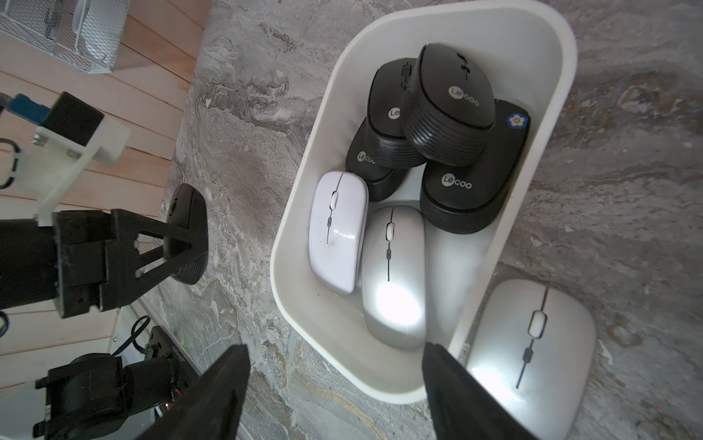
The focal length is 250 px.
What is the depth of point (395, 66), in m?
0.21
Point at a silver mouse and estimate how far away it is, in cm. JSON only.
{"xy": [394, 289], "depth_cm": 20.3}
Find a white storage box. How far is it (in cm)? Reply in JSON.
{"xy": [516, 37], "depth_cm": 15.3}
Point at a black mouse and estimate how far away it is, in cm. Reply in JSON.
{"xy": [447, 109], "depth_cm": 14.6}
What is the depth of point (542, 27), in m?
0.14
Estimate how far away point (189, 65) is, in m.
0.57
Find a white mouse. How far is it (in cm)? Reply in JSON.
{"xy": [340, 202], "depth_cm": 21.9}
